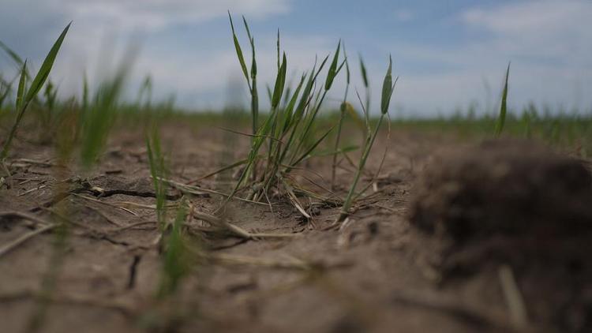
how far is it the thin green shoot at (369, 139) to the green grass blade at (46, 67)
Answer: About 25.5 centimeters.
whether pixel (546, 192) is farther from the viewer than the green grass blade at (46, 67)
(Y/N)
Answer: N.
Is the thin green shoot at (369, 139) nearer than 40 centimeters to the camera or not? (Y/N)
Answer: N.
